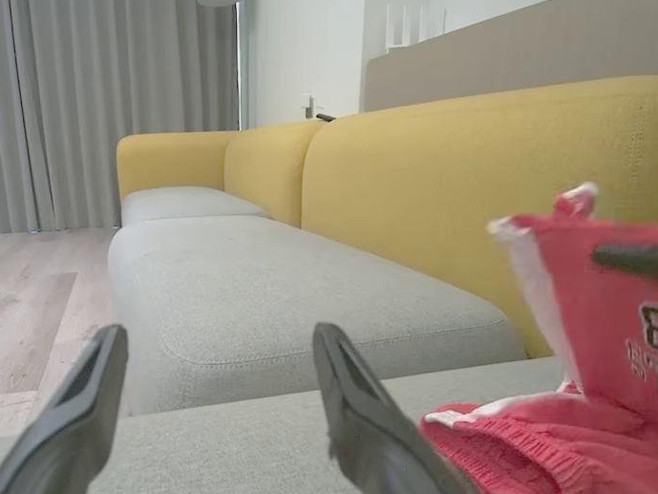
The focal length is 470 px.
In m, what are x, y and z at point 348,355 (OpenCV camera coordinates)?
(0.004, 0.022, 0.096)

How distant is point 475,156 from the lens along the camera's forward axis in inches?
37.06

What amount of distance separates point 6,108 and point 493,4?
116.47 inches

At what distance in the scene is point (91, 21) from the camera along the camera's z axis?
10.143ft

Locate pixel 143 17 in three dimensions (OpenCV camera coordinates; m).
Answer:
(-1.284, -1.616, 3.239)

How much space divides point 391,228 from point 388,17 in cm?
108.9

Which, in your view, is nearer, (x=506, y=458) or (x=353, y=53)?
(x=506, y=458)

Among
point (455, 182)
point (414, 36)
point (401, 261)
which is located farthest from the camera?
point (414, 36)

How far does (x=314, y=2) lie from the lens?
2303 mm

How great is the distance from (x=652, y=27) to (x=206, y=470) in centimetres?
110.5

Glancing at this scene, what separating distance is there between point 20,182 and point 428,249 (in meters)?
3.119

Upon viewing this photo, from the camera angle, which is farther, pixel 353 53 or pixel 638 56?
pixel 353 53

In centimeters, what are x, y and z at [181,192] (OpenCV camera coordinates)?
(-76.4, -29.3, 240.4)

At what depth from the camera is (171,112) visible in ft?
11.225

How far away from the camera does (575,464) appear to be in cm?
24.4

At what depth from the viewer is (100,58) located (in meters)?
3.149

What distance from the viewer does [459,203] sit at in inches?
38.13

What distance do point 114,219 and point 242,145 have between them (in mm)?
1486

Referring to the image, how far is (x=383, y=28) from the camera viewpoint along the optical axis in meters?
1.923

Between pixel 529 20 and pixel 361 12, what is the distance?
828 mm

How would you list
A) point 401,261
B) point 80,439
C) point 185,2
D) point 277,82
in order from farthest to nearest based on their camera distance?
point 185,2 → point 277,82 → point 401,261 → point 80,439

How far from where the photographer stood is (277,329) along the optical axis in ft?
2.044

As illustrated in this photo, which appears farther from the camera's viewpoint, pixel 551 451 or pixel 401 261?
pixel 401 261
